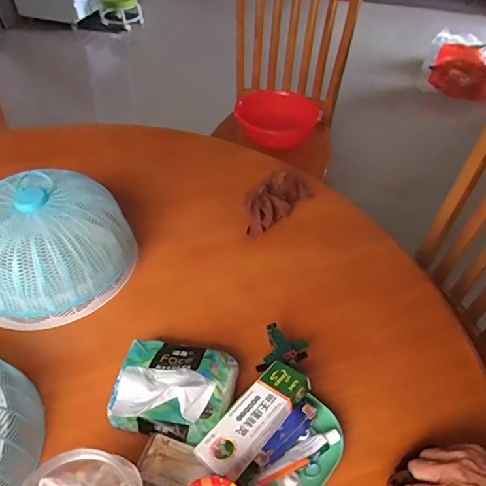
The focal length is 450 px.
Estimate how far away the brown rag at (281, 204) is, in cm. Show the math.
Endpoints: (246, 232), (308, 184)
Physical span ≈ 13.5 cm
Apparent span = √((308 - 246)² + (232 - 184)²) = 78 px
Distance from the camera = focal length · physical span / apparent span = 450 · 13.5 / 78 = 77.9 cm
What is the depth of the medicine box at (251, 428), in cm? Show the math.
Endpoints: (296, 369), (211, 470)
Physical span ≈ 14.6 cm
Apparent span = √((296 - 211)² + (470 - 369)²) = 132 px
Distance from the camera = focal length · physical span / apparent span = 450 · 14.6 / 132 = 49.8 cm
